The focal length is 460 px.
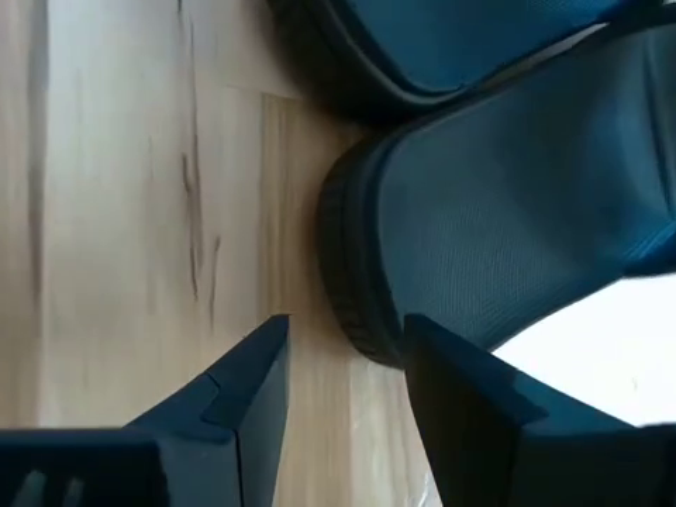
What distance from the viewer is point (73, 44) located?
10.8 cm

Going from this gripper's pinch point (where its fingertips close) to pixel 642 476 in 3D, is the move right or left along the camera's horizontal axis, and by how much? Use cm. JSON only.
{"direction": "right", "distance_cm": 2.3}

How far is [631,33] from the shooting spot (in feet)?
0.63

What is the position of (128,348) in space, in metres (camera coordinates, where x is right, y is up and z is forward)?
(-0.053, -0.024, 0.112)

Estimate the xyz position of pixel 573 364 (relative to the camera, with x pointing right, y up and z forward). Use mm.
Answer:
(107, -50, 213)

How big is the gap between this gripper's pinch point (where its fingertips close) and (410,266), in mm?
34

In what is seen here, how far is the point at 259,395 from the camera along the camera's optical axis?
2.67 inches

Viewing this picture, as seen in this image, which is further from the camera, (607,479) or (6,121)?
(6,121)

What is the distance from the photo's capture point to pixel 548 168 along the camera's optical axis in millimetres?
168

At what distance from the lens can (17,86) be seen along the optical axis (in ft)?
0.33

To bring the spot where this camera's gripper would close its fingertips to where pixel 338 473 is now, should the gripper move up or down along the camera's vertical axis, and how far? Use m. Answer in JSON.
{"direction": "down", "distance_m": 0.050}

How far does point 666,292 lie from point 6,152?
1.012 ft

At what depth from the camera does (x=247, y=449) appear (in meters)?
0.06

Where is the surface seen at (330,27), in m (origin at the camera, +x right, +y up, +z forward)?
(-0.002, 0.062, 0.127)

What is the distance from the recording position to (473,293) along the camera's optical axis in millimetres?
148

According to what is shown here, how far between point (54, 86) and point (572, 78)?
0.17m

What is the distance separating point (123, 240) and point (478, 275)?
106 mm

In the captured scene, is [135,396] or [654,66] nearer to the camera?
[135,396]

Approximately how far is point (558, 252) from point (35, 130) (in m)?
0.17

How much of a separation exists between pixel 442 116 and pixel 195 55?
7.5 cm

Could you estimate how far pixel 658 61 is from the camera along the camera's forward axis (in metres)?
0.20

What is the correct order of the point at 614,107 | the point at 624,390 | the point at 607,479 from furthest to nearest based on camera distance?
the point at 624,390
the point at 614,107
the point at 607,479

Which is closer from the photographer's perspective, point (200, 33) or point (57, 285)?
point (57, 285)

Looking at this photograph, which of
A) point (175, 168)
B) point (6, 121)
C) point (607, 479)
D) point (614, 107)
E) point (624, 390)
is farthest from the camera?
point (624, 390)

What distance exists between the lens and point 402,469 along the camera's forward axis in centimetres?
15.7

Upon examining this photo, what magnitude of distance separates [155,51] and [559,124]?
0.14 meters

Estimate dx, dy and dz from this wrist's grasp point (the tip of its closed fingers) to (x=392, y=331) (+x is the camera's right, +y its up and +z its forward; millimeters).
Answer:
(11, -3, 22)
